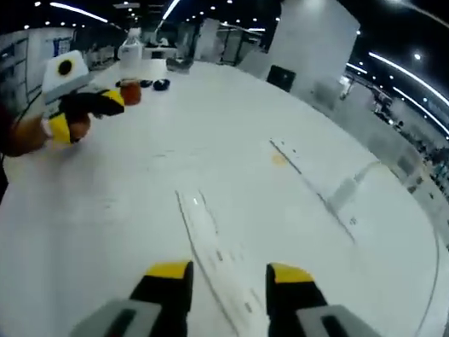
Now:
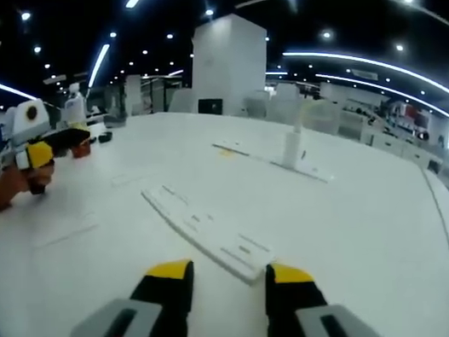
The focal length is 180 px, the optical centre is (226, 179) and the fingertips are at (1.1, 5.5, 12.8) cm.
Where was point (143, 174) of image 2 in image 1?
[185, 158]
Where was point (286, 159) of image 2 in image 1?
[334, 199]
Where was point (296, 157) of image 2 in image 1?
[343, 203]
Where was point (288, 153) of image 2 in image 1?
[338, 196]
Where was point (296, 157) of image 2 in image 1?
[343, 203]
